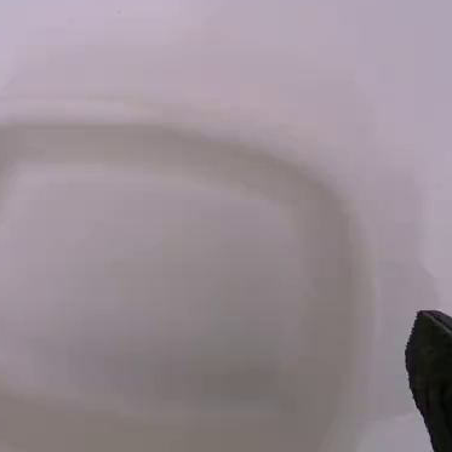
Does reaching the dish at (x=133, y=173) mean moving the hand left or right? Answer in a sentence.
The dish at (x=133, y=173) lies to the gripper's left.

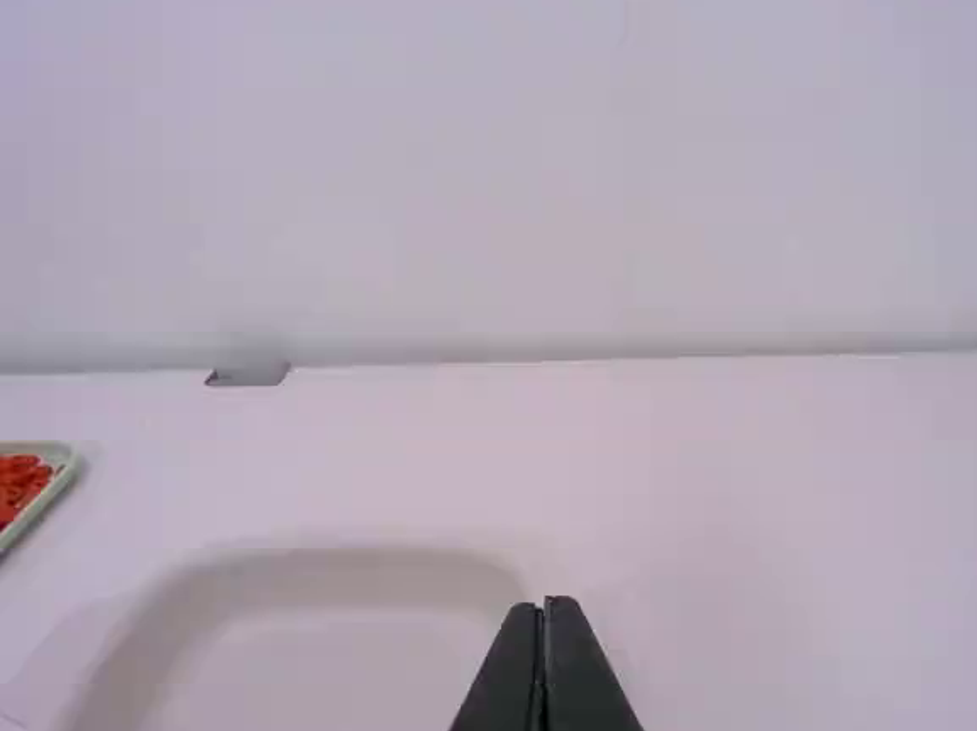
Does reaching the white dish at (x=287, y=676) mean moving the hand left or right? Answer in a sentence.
The white dish at (x=287, y=676) lies to the gripper's left.

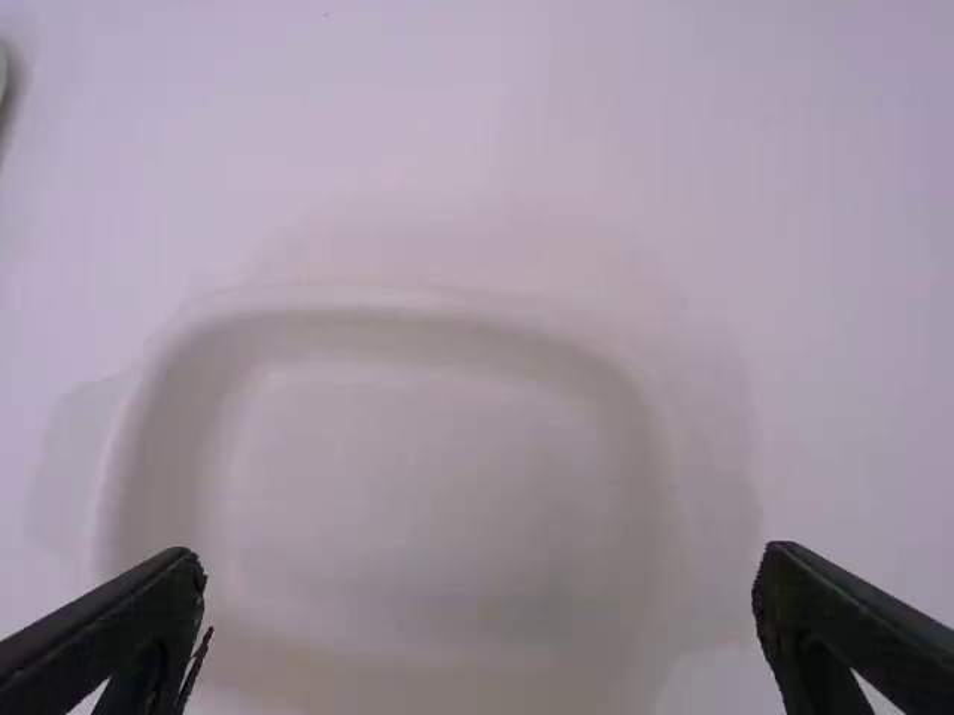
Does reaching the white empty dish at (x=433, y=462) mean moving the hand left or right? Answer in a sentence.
The white empty dish at (x=433, y=462) lies to the gripper's left.

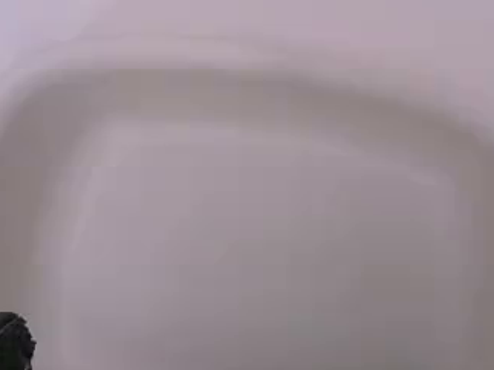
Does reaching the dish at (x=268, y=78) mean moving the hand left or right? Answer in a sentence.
The dish at (x=268, y=78) lies to the gripper's left.

